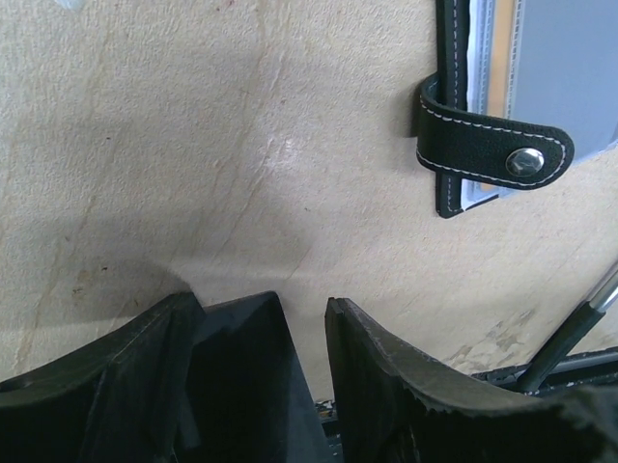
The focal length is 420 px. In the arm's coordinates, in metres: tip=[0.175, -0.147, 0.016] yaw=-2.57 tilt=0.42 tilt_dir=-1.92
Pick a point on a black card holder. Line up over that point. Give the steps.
Black card holder: at (498, 151)
Spot straight below the gripper: (250, 284)
Gap right in the image ≈ 0.067 m
Gap up in the image ≈ 0.057 m
Image right, in the arm's axes = (cos(yaw), sin(yaw)) = (cos(-2.57), sin(-2.57)) = (-0.841, -0.541)
Image up, in the arm's axes = (-sin(yaw), cos(yaw)) = (0.541, -0.841)
Move = gap right × image right + gap up × image up = 0.067 × (-0.841, -0.541) + 0.057 × (0.541, -0.841) = (-0.026, -0.084) m
Goal = tip + move = (0.175, -0.147) + (-0.026, -0.084) = (0.149, -0.231) m
Distance to move = √((-0.026)² + (-0.084)²) = 0.088 m
Already lined up (within 0.02 m)? 0.088 ≥ 0.02, so no
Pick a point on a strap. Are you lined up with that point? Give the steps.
Strap: at (469, 142)
Spot straight below the gripper: (250, 284)
Gap right in the image ≈ 0.060 m
Gap up in the image ≈ 0.059 m
Image right, in the arm's axes = (cos(yaw), sin(yaw)) = (cos(-2.57), sin(-2.57)) = (-0.841, -0.541)
Image up, in the arm's axes = (-sin(yaw), cos(yaw)) = (0.541, -0.841)
Move = gap right × image right + gap up × image up = 0.060 × (-0.841, -0.541) + 0.059 × (0.541, -0.841) = (-0.019, -0.082) m
Goal = tip + move = (0.175, -0.147) + (-0.019, -0.082) = (0.156, -0.229) m
Distance to move = √((-0.019)² + (-0.082)²) = 0.084 m
Lined up (within 0.02 m)? 0.084 ≥ 0.02, so no
